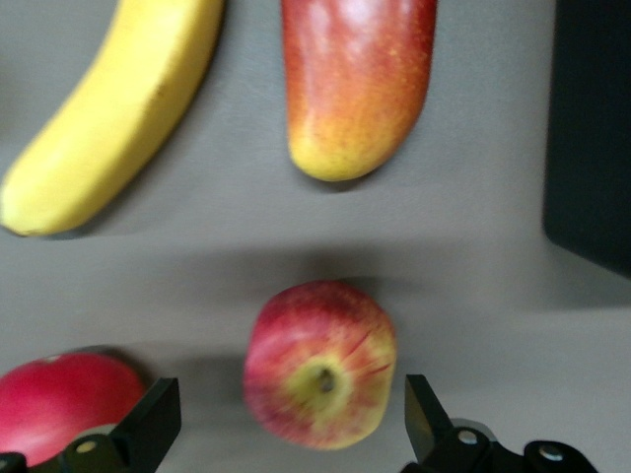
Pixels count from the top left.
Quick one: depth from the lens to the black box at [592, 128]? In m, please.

about 0.163m

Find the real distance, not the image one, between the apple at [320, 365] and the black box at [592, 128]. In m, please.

about 0.153m

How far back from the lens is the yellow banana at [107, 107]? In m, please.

about 0.157m

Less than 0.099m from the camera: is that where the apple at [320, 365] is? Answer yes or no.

no

